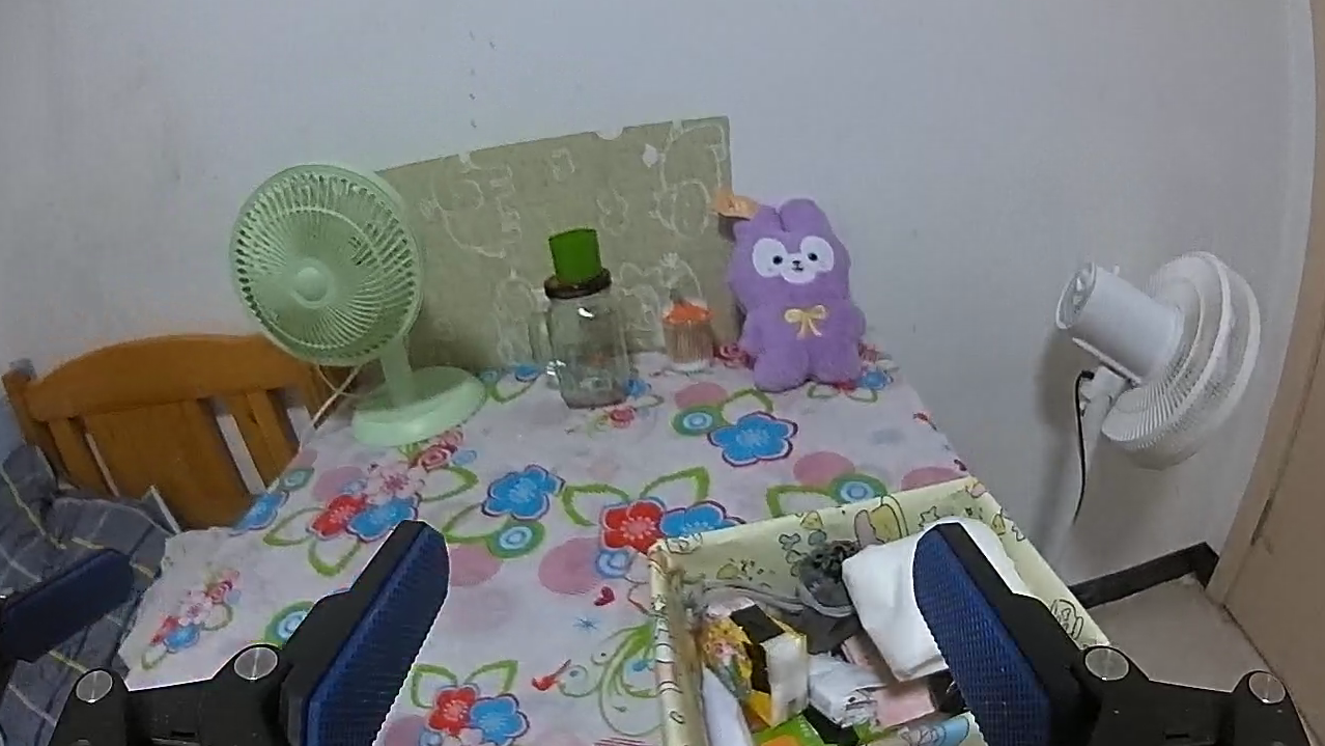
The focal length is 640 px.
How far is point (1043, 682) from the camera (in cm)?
6.8
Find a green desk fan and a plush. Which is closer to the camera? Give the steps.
Green desk fan: at (323, 250), depth: about 53.4 cm
Plush: at (790, 265), depth: about 68.5 cm
Compare the depths: 53.4 < 68.5
Answer: green desk fan
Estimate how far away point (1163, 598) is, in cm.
106.8
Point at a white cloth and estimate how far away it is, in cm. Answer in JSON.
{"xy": [877, 574], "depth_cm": 28.0}
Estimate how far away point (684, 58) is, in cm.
68.7
